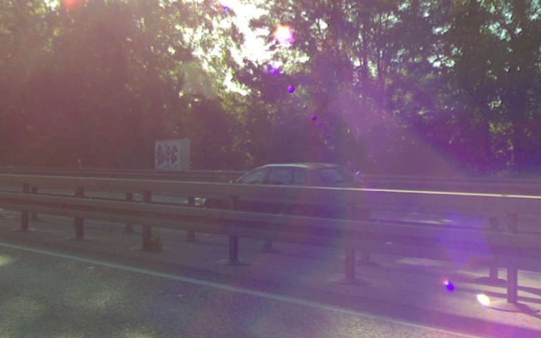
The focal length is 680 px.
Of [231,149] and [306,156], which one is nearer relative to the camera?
[306,156]

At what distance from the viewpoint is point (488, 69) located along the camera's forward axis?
2369 centimetres

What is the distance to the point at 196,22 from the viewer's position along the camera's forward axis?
128 feet

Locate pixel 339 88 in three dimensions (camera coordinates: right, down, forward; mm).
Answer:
(2735, -3060, 26273)

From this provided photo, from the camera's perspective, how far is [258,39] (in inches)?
1183

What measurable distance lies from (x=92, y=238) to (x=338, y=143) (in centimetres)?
1760

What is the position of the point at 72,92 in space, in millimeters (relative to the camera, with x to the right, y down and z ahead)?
(-11116, -4266, 39546)

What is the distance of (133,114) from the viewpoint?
1554 inches

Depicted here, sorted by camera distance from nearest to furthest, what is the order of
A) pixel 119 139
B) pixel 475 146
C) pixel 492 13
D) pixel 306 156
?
pixel 492 13
pixel 475 146
pixel 306 156
pixel 119 139

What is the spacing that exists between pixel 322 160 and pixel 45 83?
62.4 feet

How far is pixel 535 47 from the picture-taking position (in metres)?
21.2

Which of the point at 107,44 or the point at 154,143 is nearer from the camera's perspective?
the point at 107,44

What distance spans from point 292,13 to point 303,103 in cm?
555

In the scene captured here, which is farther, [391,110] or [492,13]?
[391,110]

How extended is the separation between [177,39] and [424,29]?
1689cm

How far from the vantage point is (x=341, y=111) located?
2703cm

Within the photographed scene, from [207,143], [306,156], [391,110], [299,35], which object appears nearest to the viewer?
[391,110]

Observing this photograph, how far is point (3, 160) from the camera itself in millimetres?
52146

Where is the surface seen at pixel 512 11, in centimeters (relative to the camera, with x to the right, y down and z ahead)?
(774, -489, 2098)

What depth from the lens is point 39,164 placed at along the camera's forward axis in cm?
4439

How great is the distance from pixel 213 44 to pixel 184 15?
4188mm

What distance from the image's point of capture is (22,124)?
5383cm

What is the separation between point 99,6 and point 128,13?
1.58m
